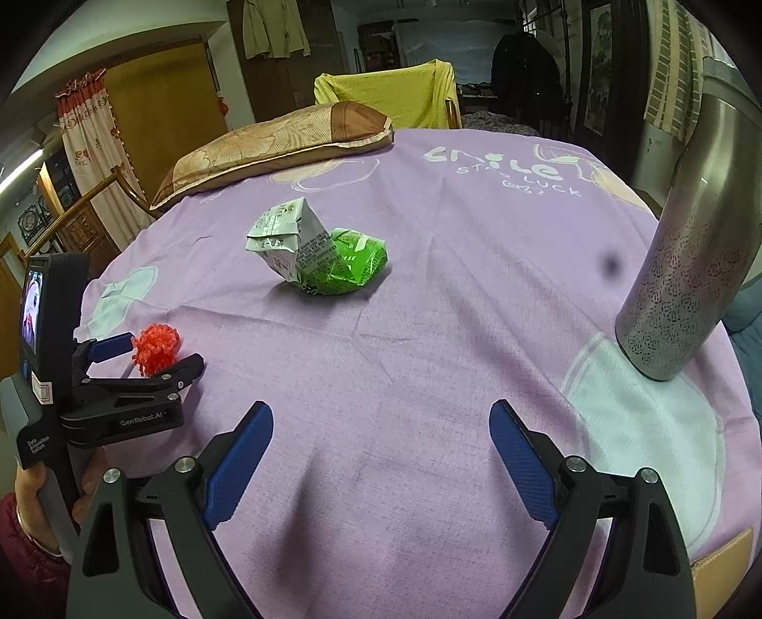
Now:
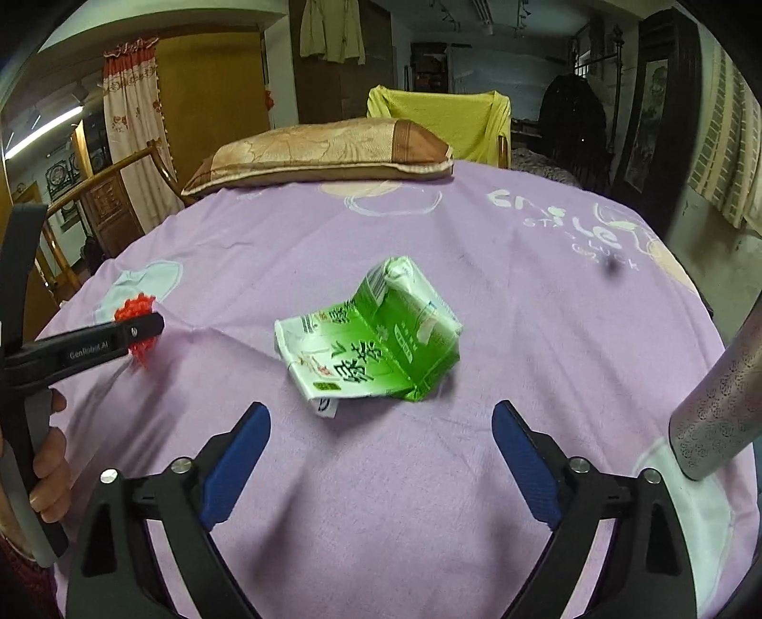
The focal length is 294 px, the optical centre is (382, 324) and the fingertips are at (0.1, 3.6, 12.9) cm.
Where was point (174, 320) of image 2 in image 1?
[152, 309]
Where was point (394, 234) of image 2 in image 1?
[332, 202]
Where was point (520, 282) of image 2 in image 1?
[444, 221]
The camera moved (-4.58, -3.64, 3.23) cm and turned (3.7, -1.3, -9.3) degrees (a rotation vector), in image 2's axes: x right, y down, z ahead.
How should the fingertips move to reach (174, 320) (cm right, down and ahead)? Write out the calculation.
In image 1: (152, 309)
Lens distortion: too large to triangulate
Depth: about 23.1 cm
Right of the camera: about -20.1 cm
Down from the camera: about -0.4 cm
Offset = (right, down, depth) - fingertips = (-20.1, -0.4, 23.1) - (0.1, 3.6, 12.9) = (-20.2, -4.0, 10.2) cm
Between the fingers? no
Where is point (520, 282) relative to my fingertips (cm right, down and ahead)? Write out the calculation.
In image 1: (444, 221)
Lens distortion: too large to triangulate
Depth: about 24.9 cm
Right of the camera: about 12.7 cm
Down from the camera: about -3.9 cm
Offset = (right, down, depth) - fingertips = (12.7, -3.9, 24.9) - (0.1, 3.6, 12.9) = (12.6, -7.5, 12.0) cm
Between the fingers? no
